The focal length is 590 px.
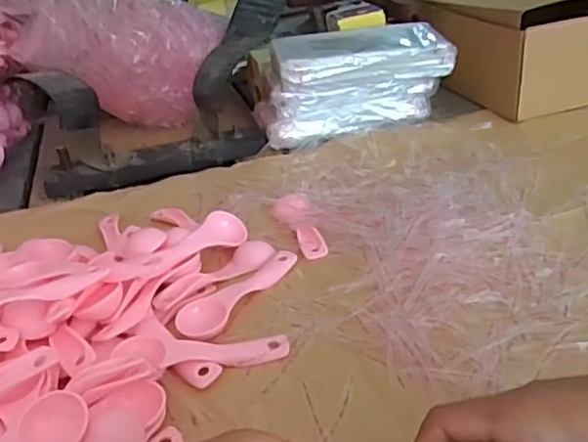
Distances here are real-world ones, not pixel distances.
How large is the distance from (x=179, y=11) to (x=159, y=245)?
14.76 inches

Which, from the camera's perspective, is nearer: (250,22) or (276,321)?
(276,321)

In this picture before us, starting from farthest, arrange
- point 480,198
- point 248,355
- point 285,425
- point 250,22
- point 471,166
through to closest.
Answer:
point 250,22
point 471,166
point 480,198
point 248,355
point 285,425

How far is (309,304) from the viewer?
41.9 centimetres

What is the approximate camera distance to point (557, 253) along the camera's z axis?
0.433 m

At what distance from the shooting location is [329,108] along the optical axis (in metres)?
0.679

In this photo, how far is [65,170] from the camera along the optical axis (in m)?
0.635

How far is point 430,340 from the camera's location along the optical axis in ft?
1.210

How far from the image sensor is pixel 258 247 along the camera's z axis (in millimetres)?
483

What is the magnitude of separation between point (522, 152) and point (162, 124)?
1.426 feet

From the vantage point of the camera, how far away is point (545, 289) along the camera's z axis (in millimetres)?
403

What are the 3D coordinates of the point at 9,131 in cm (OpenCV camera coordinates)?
(-36.0, -11.3, 74.7)

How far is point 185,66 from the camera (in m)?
0.708

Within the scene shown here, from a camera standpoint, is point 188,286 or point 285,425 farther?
point 188,286

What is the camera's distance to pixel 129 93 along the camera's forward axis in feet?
2.265

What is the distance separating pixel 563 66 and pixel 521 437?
53.5cm

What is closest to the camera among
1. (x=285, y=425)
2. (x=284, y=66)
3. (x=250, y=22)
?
(x=285, y=425)

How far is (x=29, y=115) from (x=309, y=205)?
21.10 inches

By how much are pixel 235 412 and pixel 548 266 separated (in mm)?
243

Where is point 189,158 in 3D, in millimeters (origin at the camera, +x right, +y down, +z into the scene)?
(-116, -69, 653)

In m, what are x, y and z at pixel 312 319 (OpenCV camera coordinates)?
(0.012, 0.067, 0.406)

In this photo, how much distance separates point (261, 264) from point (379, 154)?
0.698 ft

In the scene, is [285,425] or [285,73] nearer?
[285,425]
